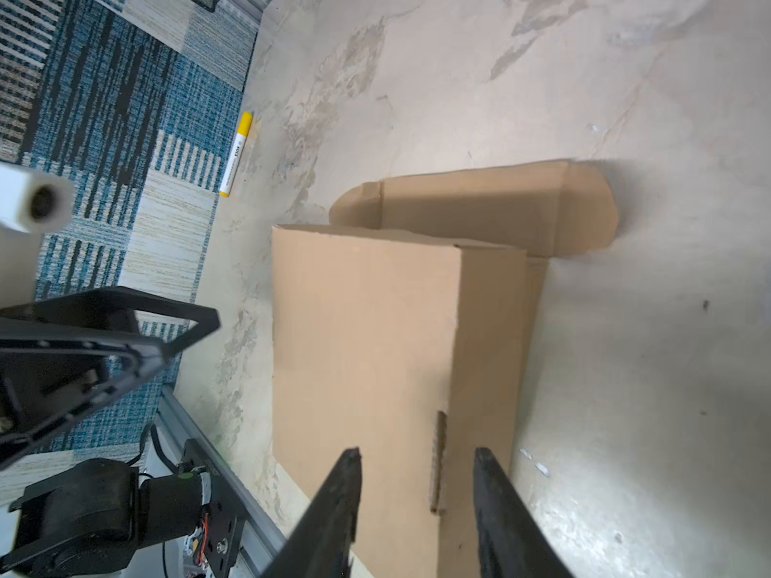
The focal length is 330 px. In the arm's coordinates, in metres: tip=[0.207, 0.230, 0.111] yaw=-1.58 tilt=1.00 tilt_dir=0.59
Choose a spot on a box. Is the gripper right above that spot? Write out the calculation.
Box: pixel (400, 308)
Where the gripper would land: (540, 437)
Error right in the picture ≈ -0.032 m
Error up in the picture ≈ 0.056 m
Picture right, in the arm's axes = (cos(yaw), sin(yaw)) = (cos(-1.58), sin(-1.58)) = (-0.009, -1.000)
Picture up, in the arm's axes = (-sin(yaw), cos(yaw)) = (1.000, -0.009)
Move = error right × picture right + error up × picture up = -0.032 × (-0.009, -1.000) + 0.056 × (1.000, -0.009) = (0.056, 0.031) m
Target = tip + move = (0.207, 0.230) + (0.056, 0.031) = (0.263, 0.261) m
Length of the move = √(0.056² + 0.031²) = 0.064 m
Lined up (within 0.02 m)? 0.064 ≥ 0.02, so no
